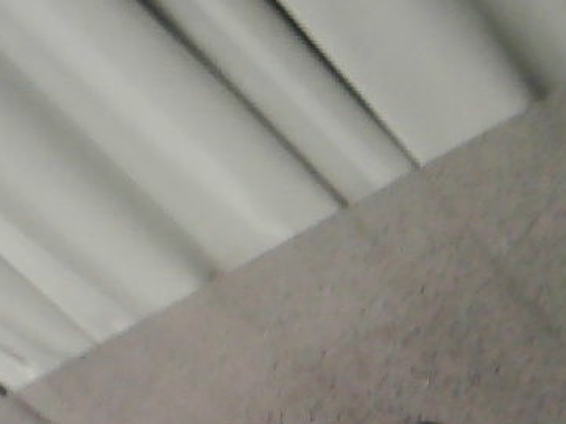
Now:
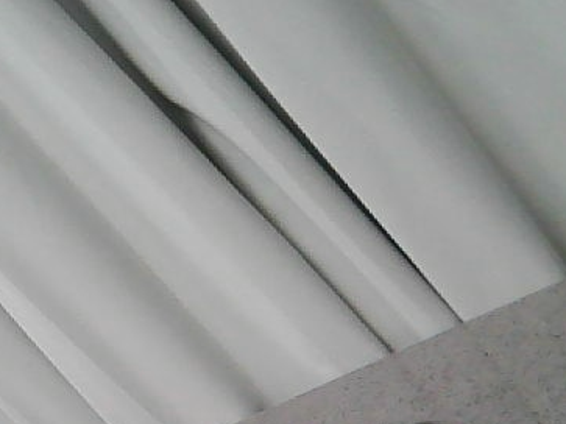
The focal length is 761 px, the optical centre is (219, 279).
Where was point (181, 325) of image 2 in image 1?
[120, 195]
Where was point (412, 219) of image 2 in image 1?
[356, 52]
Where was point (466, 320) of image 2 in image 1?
[424, 163]
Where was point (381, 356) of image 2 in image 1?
[334, 210]
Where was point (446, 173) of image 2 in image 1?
out of view
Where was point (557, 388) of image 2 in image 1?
[517, 231]
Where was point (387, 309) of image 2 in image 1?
[336, 159]
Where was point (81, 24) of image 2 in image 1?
out of view
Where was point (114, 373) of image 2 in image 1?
[54, 253]
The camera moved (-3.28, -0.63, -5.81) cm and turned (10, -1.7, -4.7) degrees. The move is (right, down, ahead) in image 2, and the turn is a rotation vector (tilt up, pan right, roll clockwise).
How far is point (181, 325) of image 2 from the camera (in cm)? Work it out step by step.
In image 1: (120, 195)
Lens distortion: small
Without the rotation = (120, 195) rotated by (-10, 1.7, 4.7) degrees = (145, 321)
Disparity in x = 145 - 181 = -36 px
Pixels from centre = 145 - 219 = -74 px
Depth = (focal length · move right - pixels from centre · move ahead) / disparity = (761 · (-3.28) - (-74) · (-5.81)) / (-36) = (-2496.08 - 429.94) / (-36) = -2926.02 / (-36) = 81.3 cm
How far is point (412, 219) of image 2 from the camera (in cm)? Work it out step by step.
In image 1: (356, 52)
Lens distortion: small
Without the rotation = (356, 52) rotated by (-10, 1.7, 4.7) degrees = (387, 202)
Disparity in x = 387 - 412 = -25 px
Pixels from centre = 387 - 219 = 168 px
Depth = (focal length · move right - pixels from centre · move ahead) / disparity = (761 · (-3.28) - 168 · (-5.81)) / (-25) = (-2496.08 - (-976.08)) / (-25) = -1520 / (-25) = 60.8 cm
